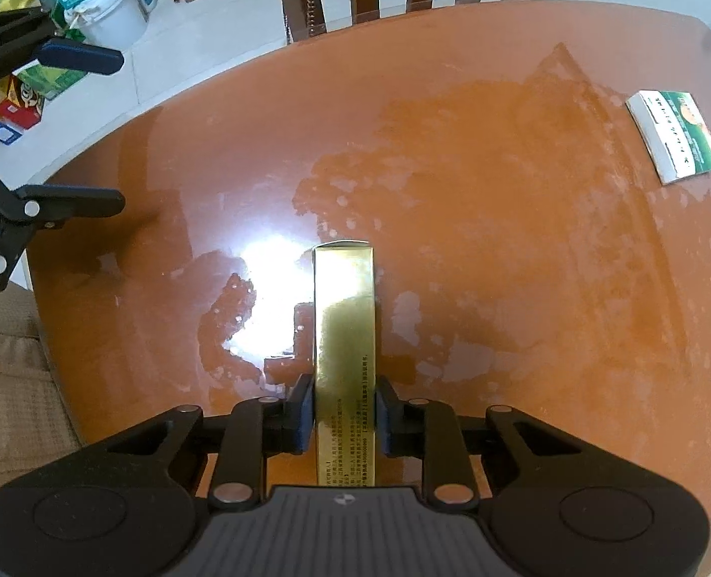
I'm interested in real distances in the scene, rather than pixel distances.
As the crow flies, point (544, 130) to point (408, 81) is 9.8cm.
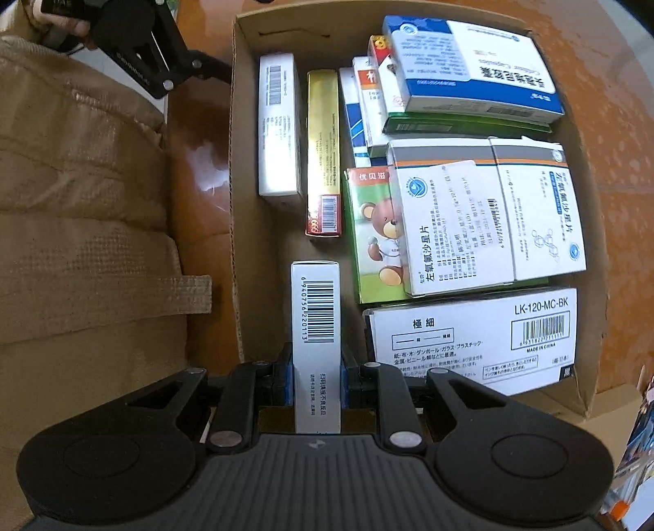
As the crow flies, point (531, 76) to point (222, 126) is 24.8cm.
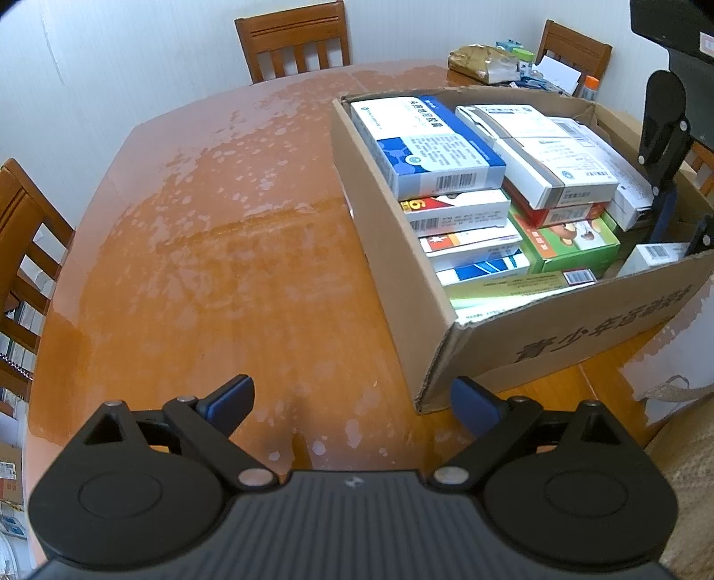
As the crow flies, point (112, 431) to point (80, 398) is 20.4cm.
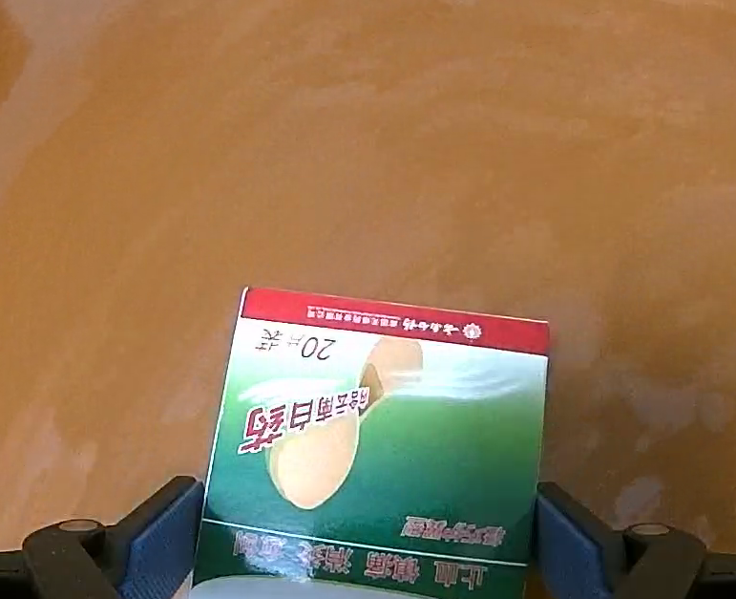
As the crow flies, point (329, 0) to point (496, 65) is 6.1cm.
